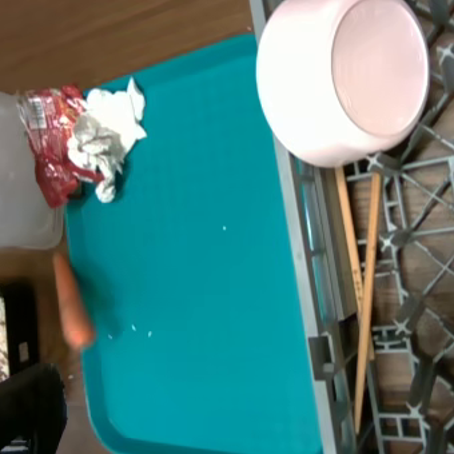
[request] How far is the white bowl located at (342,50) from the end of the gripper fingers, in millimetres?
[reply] 202 millimetres in a straight line.
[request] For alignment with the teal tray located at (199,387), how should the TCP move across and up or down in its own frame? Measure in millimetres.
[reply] To center the teal tray located at (199,387) on the tool axis, the gripper moves 73 millimetres to the left and 264 millimetres down.
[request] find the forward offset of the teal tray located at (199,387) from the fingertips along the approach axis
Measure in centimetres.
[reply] Something like 26.4 centimetres.
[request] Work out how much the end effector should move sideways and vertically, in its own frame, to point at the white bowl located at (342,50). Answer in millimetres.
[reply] The gripper should go 40 millimetres to the right and 61 millimetres up.
